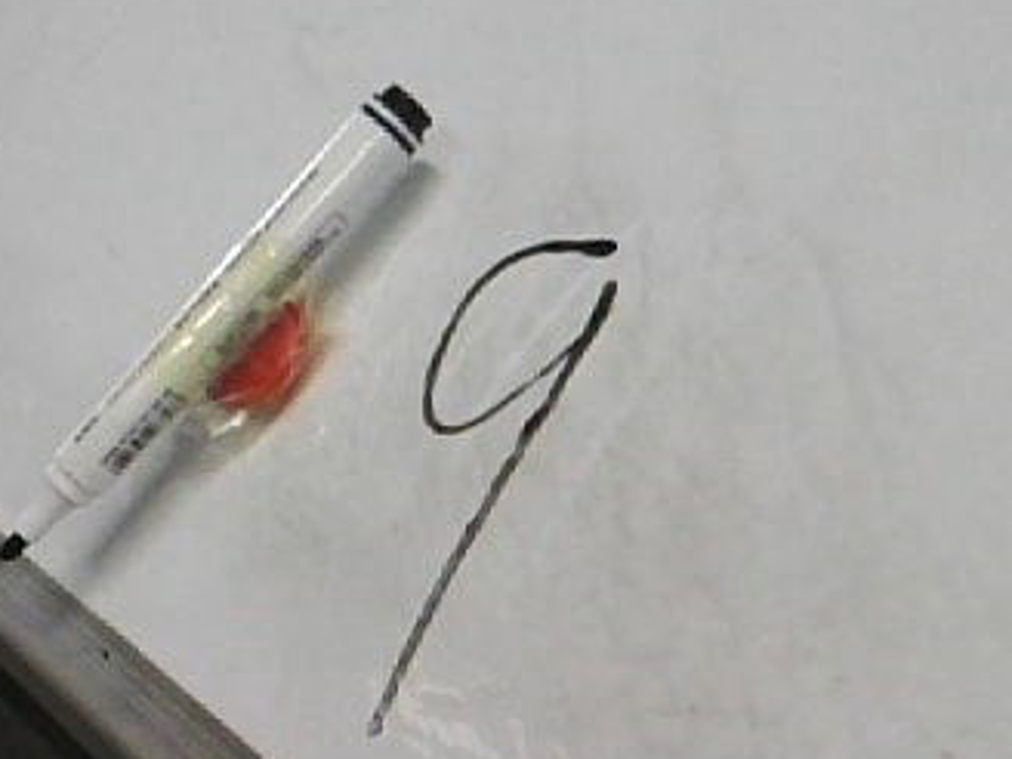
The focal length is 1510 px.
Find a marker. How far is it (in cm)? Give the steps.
Pixel: (257, 288)
Opposite edges: (75, 507), (424, 111)
Size in the image = sqrt((424 - 75)**2 + (507 - 111)**2) = 528 px
Physical size ~ 11.7 cm
Distance = focal length * physical size / size in the image = 1510 * 11.7 / 528 = 33.5 cm
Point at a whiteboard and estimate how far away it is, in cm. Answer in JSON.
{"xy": [819, 738], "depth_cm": 24.3}
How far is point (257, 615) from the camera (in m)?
0.327
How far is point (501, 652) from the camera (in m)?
0.286
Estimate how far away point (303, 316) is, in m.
0.344
